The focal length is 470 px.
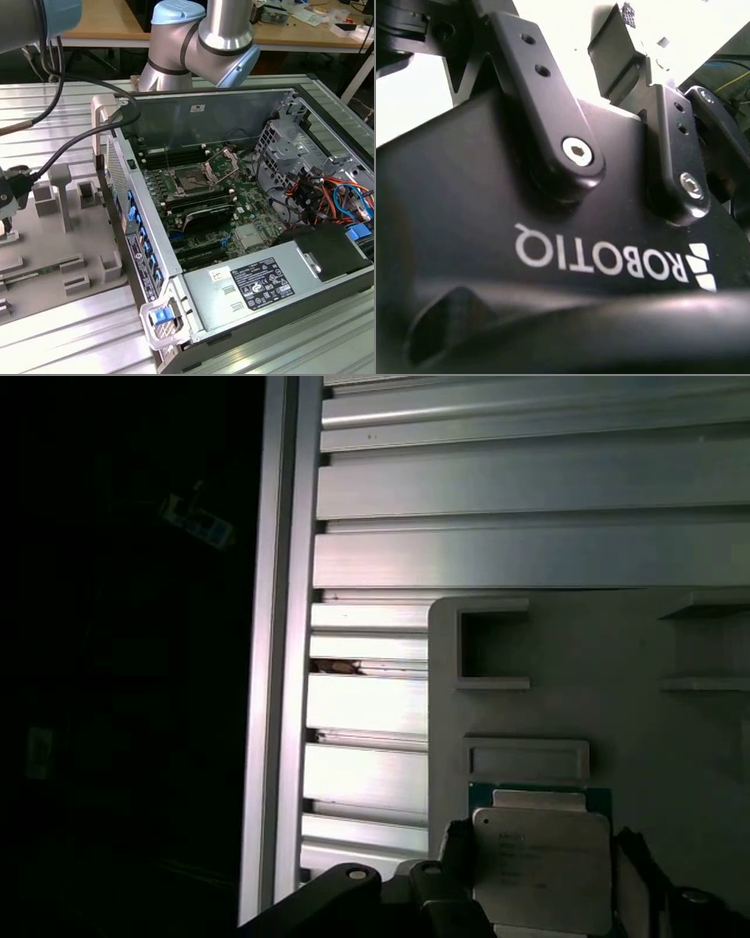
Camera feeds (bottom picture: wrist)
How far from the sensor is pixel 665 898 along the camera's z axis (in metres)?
0.112

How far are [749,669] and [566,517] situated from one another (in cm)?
10.5

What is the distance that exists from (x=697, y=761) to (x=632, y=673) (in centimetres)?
4.8

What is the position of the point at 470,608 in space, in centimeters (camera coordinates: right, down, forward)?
(4.3, -2.5, 20.5)

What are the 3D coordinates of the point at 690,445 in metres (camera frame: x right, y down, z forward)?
(0.150, -0.104, 0.216)

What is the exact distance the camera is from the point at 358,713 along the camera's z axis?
0.823ft

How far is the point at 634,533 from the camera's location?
0.221 m

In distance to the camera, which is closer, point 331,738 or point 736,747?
point 736,747

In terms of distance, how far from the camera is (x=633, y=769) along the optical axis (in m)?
0.212

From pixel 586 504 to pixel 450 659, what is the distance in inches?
4.00

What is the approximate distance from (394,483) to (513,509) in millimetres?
65

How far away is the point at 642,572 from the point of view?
0.220 metres

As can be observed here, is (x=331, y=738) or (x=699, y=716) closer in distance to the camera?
(x=699, y=716)

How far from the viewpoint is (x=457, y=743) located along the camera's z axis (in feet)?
0.756

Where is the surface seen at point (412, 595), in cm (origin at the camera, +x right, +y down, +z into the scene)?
(2.1, -3.8, 24.8)

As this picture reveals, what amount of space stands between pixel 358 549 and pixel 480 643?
8.3cm

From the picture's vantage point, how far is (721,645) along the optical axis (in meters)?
0.206

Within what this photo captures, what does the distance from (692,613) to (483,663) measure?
0.303 feet

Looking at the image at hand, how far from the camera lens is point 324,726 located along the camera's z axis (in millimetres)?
255

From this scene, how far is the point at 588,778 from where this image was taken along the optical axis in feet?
0.688
